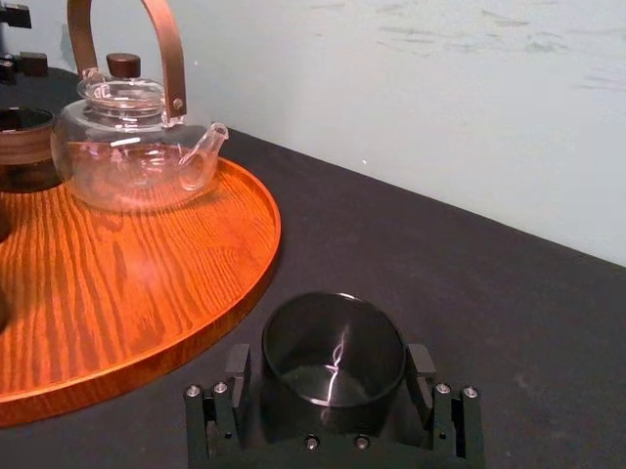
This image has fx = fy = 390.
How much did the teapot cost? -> The photo can't tell us what the teapot cost.
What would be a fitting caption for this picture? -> A robot gripper holds a dark cup beside a tea set on a wooden tray.
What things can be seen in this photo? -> In view are a glass teapot, a round wooden tray, dark cups, a black gripper, a dark tabletop and a pale wall.
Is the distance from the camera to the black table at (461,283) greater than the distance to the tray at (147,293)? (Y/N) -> Y.
